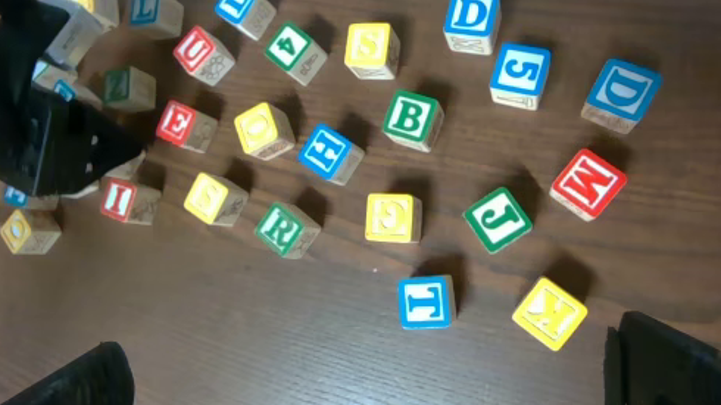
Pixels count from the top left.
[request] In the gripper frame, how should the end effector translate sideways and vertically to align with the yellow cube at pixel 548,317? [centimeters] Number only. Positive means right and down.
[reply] [10.7, 10.4]
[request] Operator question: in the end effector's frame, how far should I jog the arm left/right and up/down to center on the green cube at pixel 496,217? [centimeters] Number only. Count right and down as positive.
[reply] [8.2, 6.0]
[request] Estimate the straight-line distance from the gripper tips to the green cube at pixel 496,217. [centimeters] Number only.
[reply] 20.7
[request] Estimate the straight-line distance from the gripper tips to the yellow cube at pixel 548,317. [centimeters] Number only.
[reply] 20.6
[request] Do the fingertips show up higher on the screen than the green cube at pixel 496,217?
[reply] no
